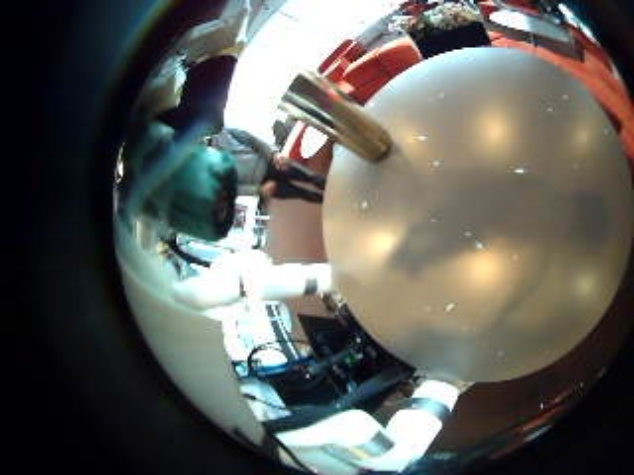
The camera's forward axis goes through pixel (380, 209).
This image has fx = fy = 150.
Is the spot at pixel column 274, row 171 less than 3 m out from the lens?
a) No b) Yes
b
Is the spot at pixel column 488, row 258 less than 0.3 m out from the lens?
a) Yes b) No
a
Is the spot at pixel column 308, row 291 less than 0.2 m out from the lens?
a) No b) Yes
a
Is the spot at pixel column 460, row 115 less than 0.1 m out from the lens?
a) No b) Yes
a
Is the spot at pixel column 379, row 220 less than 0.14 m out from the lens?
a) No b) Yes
a
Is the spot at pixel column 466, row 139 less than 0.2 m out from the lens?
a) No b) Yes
a
